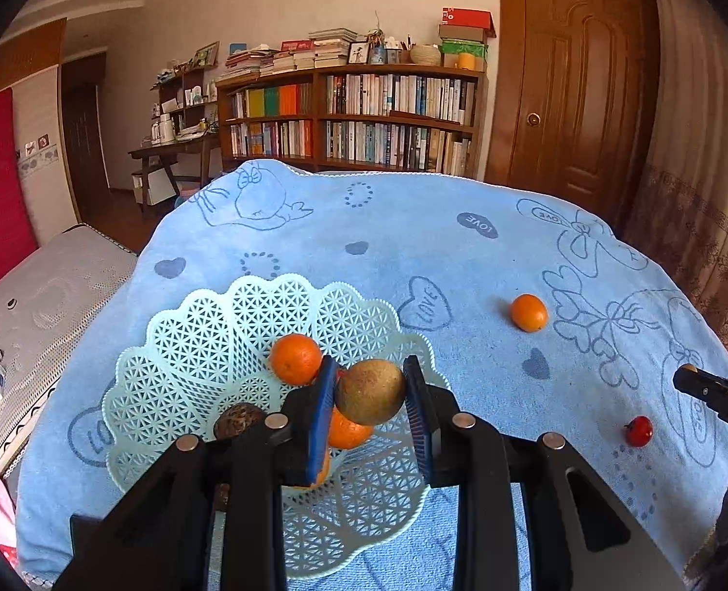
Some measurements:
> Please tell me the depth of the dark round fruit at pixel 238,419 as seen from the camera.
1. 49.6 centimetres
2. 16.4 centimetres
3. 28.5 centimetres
2. 16.4 centimetres
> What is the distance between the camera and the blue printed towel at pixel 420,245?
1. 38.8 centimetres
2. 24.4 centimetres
1. 38.8 centimetres
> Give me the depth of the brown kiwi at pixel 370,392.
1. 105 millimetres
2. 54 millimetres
1. 105 millimetres
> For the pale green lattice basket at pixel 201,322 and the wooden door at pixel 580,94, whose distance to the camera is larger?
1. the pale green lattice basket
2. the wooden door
2. the wooden door
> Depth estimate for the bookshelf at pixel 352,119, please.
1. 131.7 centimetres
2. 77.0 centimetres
1. 131.7 centimetres
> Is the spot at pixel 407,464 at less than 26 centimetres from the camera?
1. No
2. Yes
2. Yes
